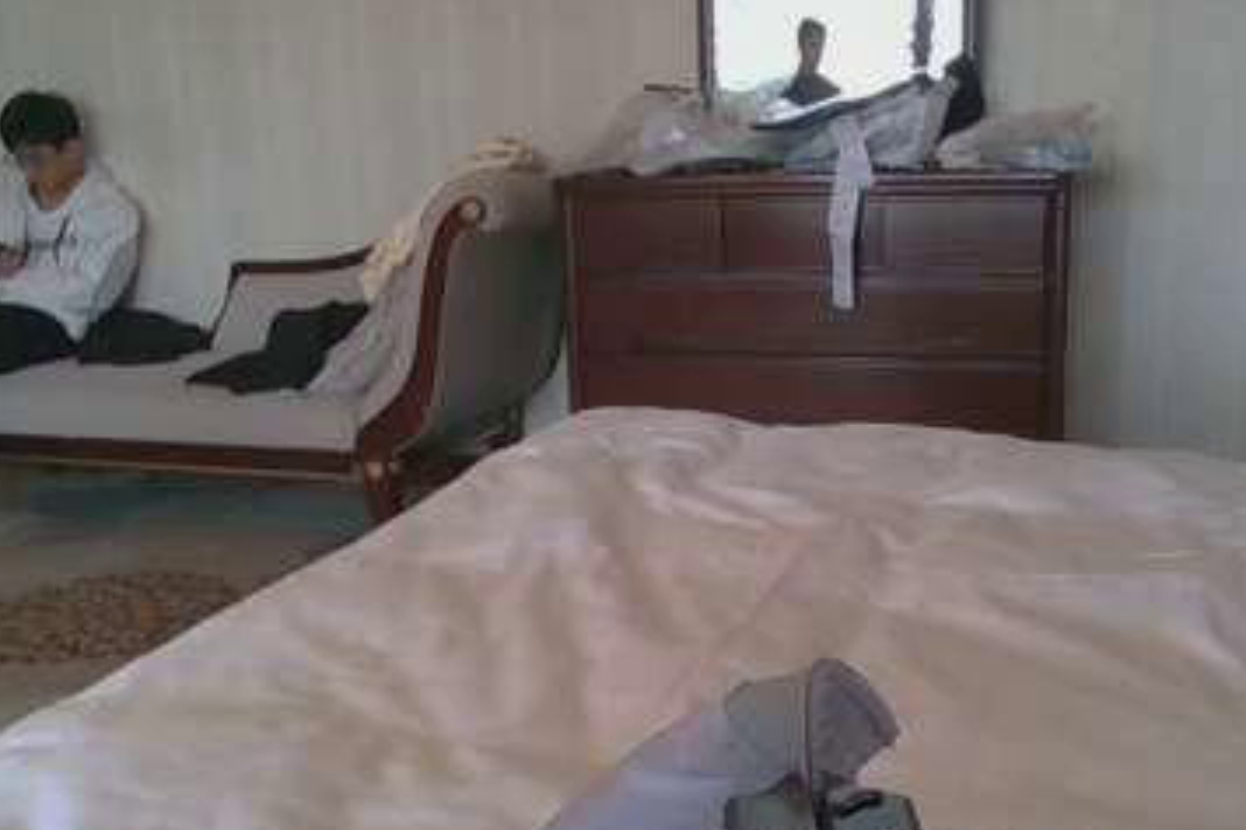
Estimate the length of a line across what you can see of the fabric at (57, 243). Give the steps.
Actual size ~ 46.2 cm
Edges: (30, 306), (93, 165)
Apparent size = sqrt((93 - 30)**2 + (306 - 165)**2) = 154 px
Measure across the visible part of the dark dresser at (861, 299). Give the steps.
Actual size ~ 113.8 cm
Edges: (572, 290), (1065, 307)
Apparent size = sqrt((1065 - 572)**2 + (307 - 290)**2) = 493 px
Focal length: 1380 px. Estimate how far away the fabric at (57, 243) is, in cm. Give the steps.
Depth = focal length * actual size / apparent size = 1380 * 46.2 / 154 = 414.0 cm
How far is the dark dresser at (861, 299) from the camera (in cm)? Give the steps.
Depth = focal length * actual size / apparent size = 1380 * 113.8 / 493 = 318.5 cm
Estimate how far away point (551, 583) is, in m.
1.11
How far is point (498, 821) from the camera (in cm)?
71.5
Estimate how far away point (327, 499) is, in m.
3.85
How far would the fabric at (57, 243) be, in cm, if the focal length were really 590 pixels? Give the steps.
Depth = focal length * actual size / apparent size = 590 * 46.2 / 154 = 177.0 cm
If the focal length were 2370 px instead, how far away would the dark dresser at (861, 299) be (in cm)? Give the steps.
Depth = focal length * actual size / apparent size = 2370 * 113.8 / 493 = 547.1 cm
